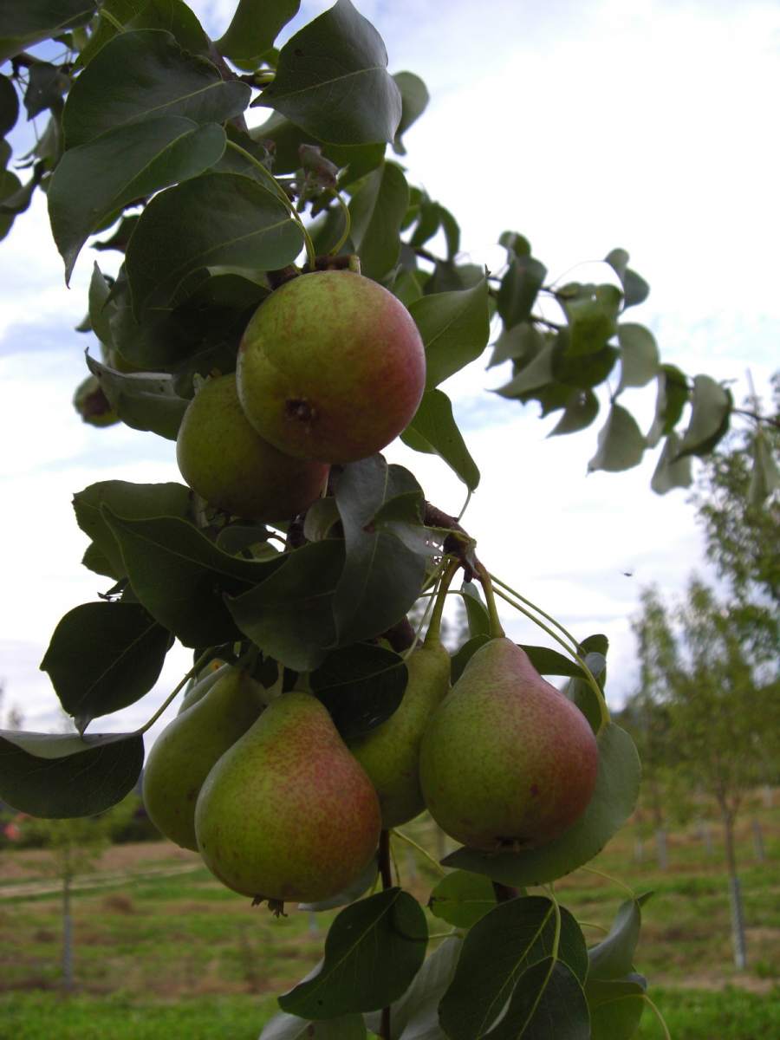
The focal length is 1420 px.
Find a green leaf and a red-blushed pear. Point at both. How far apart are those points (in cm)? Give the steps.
Green leaf: at (579, 833), depth ≈ 58.6 cm
Red-blushed pear: at (505, 754), depth ≈ 54.7 cm
Difference across the image ≈ 5.2 cm
Depth difference = 58.6 - 54.7 = 3.9 cm
Straight-line distance = sqrt(difference across the image^2 + depth difference^2) = sqrt(5.2^2 + 3.9^2) = 6.5 cm
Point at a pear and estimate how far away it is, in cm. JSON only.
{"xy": [287, 807], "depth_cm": 52.9}
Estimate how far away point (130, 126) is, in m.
0.543
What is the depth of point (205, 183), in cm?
54.1
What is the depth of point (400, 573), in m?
0.544
